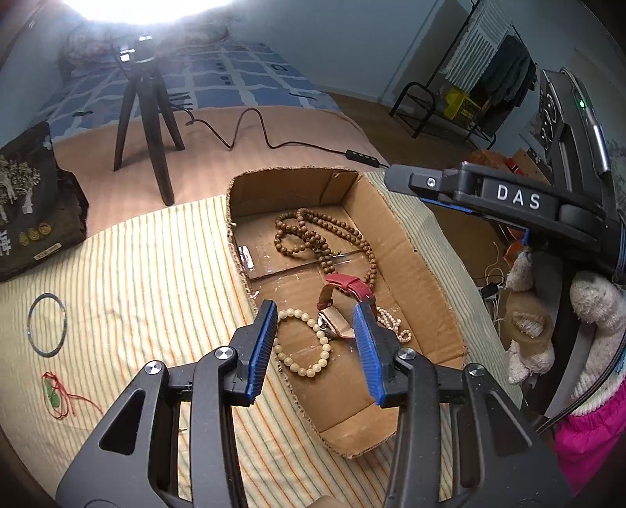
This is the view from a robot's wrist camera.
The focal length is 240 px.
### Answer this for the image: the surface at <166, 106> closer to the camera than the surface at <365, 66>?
yes

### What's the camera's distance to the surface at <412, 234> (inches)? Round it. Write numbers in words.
fourteen inches

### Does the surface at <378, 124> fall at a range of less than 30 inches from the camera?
no

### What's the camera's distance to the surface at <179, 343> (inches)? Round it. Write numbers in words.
seven inches

